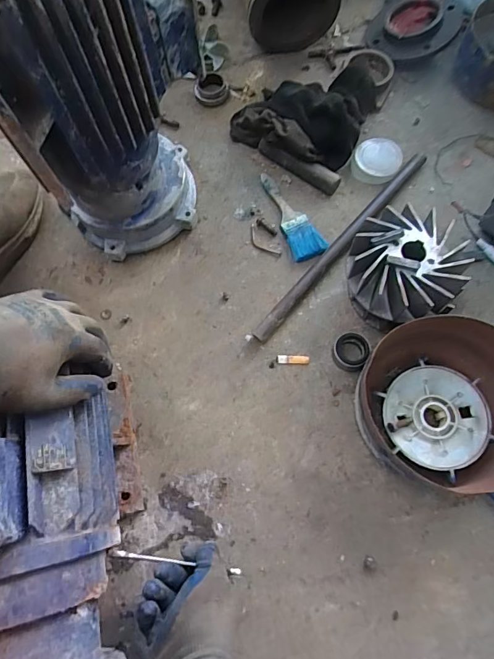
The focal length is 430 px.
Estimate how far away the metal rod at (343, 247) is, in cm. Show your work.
Opposite edges: (421, 154), (256, 341)
Actual span ≈ 35.8 cm
Span in the image = √((421 - 256)² + (341 - 154)²) = 249 px
Depth = focal length · actual span / span in the image = 430 · 35.8 / 249 = 61.8 cm
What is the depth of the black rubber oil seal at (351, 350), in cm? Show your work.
Opposite edges: (351, 332), (351, 372)
Actual span ≈ 5.2 cm
Span in the image = 372 - 332 = 40 px
Depth = focal length · actual span / span in the image = 430 · 5.2 / 40 = 55.9 cm
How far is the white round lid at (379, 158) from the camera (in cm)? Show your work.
Opposite edges: (350, 161), (402, 161)
Actual span ≈ 8.0 cm
Span in the image = 402 - 350 = 52 px
Depth = focal length · actual span / span in the image = 430 · 8.0 / 52 = 66.2 cm
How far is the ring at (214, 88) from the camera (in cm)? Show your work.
Opposite edges: (193, 90), (229, 90)
Actual span ≈ 6.0 cm
Span in the image = 229 - 193 = 36 px
Depth = focal length · actual span / span in the image = 430 · 6.0 / 36 = 71.7 cm
